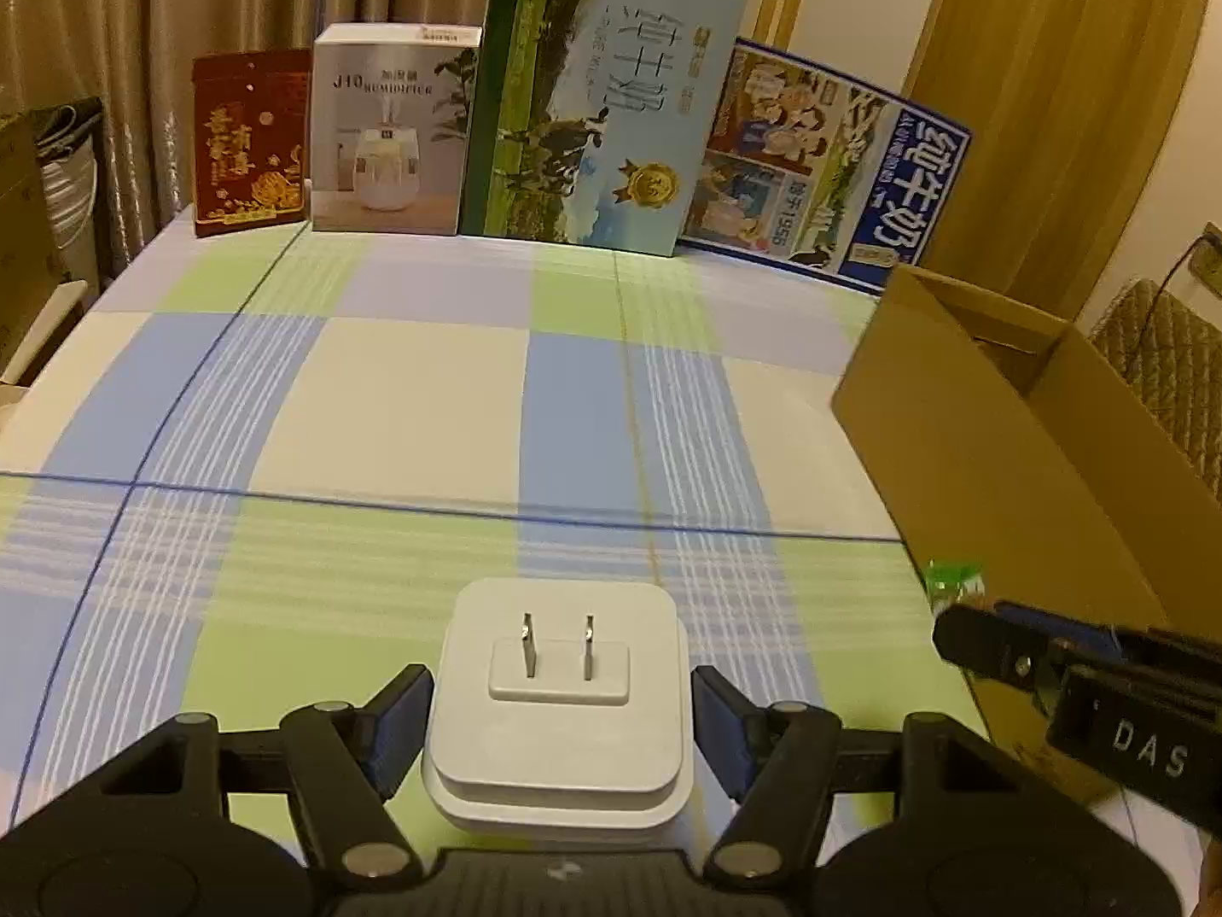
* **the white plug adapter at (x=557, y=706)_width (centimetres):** 5.5
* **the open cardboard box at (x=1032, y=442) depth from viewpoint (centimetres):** 25.2
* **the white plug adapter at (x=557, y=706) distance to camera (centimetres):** 13.0
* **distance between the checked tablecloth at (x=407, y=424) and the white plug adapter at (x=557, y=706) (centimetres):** 26.2
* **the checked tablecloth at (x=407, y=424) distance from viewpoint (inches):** 14.1
